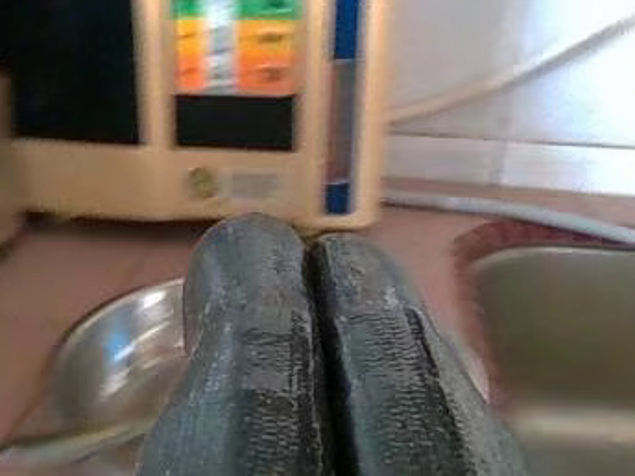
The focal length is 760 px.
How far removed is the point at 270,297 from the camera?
0.075 meters

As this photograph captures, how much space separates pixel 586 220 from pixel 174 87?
0.292 metres

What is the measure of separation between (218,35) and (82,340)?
18.8 centimetres

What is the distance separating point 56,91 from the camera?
40.7 centimetres

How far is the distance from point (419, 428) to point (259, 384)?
0.045 ft

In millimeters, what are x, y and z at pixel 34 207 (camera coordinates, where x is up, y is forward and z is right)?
(19, 437, -174)

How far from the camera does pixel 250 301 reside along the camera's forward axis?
0.243ft

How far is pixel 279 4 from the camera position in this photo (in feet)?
1.267

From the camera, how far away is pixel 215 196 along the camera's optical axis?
427mm

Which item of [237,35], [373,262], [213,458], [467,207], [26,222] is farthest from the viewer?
[467,207]

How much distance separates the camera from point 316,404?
6.4 cm

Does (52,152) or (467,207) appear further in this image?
(467,207)

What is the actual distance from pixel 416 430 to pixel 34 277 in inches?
14.78

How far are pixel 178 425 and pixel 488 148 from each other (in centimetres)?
54.4

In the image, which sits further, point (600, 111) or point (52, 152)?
point (600, 111)

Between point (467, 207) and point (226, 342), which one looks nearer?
point (226, 342)

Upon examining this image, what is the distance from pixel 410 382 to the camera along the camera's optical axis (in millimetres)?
66

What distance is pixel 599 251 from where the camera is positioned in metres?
0.511

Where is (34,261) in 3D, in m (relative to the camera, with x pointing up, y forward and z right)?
(-0.014, 0.415, -0.165)

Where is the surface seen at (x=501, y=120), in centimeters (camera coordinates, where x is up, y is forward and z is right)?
(8.9, 57.3, 13.8)

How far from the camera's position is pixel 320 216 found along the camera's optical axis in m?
0.433

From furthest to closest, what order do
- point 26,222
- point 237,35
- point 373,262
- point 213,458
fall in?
point 26,222 → point 237,35 → point 373,262 → point 213,458
